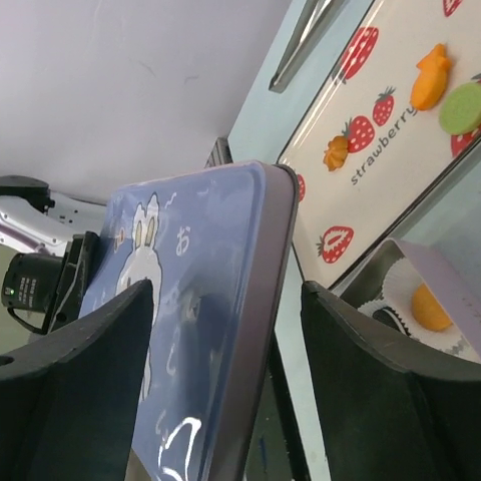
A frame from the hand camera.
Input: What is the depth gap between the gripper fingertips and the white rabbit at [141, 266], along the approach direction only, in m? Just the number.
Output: 0.034
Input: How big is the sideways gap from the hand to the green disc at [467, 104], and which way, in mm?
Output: right: 205
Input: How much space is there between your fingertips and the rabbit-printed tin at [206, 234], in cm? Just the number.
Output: 2.2
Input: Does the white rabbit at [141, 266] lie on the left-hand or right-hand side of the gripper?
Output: left
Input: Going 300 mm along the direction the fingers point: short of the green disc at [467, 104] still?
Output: No
